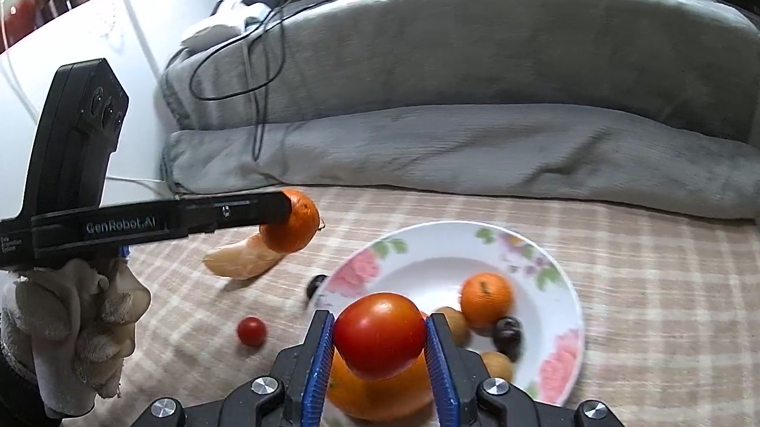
**Would a finger opening of 6.6 cm be wide enough for the red tomato at pixel x=380, y=331?**
Yes

**To get to the red tomato at pixel x=380, y=331 in this view, which way must the dark round fruit at pixel x=506, y=331 slide, left or right?**
Left

**The red tomato at pixel x=380, y=331 stays where it is. Does the flowered plate at pixel x=423, y=262 need to move up or down in the image to get there?**
Down

**If the flowered plate at pixel x=423, y=262 were pushed to the red tomato at pixel x=380, y=331, would it move closer to the viewer or farther from the viewer?**
Closer

